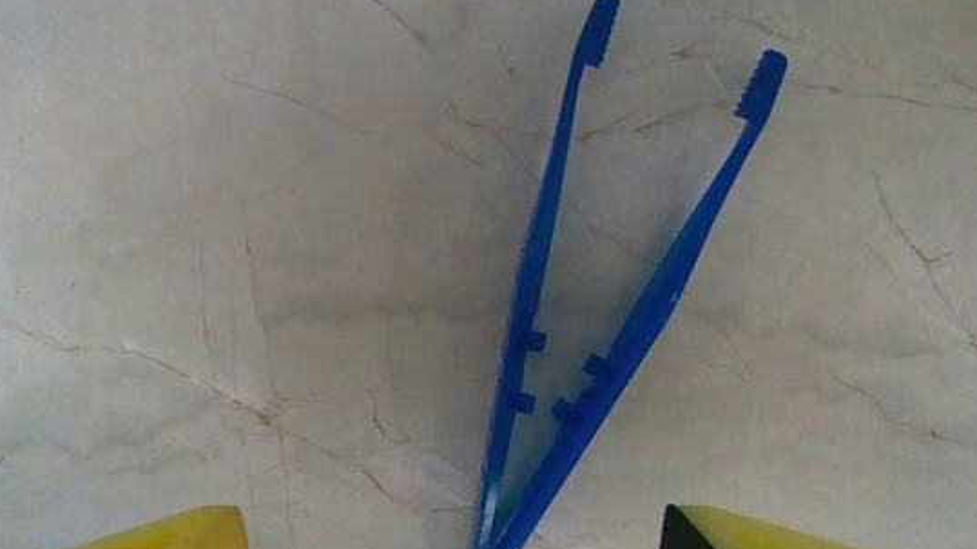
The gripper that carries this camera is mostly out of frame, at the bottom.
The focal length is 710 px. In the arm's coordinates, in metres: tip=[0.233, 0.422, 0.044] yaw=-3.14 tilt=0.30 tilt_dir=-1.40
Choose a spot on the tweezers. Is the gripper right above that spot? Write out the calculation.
Tweezers: pixel (606, 363)
Spot straight below the gripper: (461, 458)
Offset right in the picture ≈ 0.023 m
Offset up in the picture ≈ 0.017 m
Picture right, in the arm's axes = (cos(yaw), sin(yaw)) = (cos(-3.14), sin(-3.14)) = (-1.000, -0.002)
Picture up, in the arm's axes = (-sin(yaw), cos(yaw)) = (0.002, -1.000)
Move = offset right × picture right + offset up × picture up = 0.023 × (-1.000, -0.002) + 0.017 × (0.002, -1.000) = (-0.023, -0.017) m
New position = tip + move = (0.233, 0.422) + (-0.023, -0.017) = (0.210, 0.405) m
Length of the move = √((-0.023)² + (-0.017)²) = 0.029 m
Lined up (within 0.02 m)? 0.029 ≥ 0.02, so no
